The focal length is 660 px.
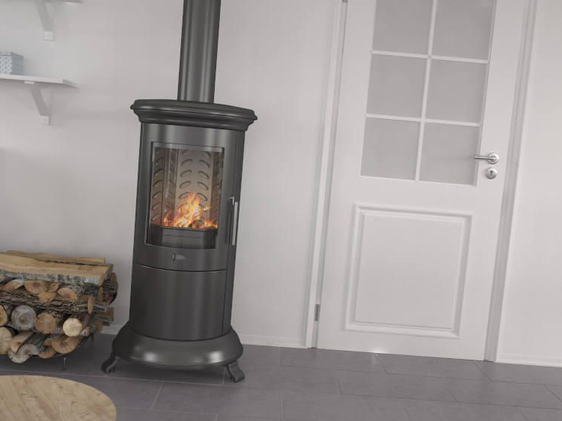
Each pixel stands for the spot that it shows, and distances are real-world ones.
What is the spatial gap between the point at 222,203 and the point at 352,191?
82 centimetres

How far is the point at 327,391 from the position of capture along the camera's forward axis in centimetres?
285

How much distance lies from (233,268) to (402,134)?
1121mm

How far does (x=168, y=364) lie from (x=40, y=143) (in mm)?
1339

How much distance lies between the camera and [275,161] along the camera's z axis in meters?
3.34

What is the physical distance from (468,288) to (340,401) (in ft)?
3.52

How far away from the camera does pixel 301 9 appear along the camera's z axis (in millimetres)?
3269

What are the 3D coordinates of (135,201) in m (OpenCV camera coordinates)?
(-0.74, -0.05, 3.35)

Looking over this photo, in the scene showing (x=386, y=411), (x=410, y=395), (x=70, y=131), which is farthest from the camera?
(x=70, y=131)

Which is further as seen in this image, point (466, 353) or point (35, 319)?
point (466, 353)

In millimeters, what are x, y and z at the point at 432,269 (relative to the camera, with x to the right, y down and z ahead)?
(783, 305, 3418)

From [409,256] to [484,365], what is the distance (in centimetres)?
68

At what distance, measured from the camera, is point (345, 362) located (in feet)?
10.7

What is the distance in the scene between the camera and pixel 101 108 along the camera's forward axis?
10.8 ft

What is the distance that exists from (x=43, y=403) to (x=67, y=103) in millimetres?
2195

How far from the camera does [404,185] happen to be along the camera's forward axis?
3.37 m

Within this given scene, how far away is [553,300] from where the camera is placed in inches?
136

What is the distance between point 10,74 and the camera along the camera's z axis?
3.09 metres

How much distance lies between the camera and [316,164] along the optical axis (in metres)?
3.35

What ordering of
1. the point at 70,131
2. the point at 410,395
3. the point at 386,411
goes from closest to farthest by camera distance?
the point at 386,411 < the point at 410,395 < the point at 70,131

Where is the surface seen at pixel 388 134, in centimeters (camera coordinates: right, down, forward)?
(55, -38, 337)

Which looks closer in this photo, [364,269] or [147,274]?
[147,274]

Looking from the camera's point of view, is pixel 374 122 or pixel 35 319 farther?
pixel 374 122
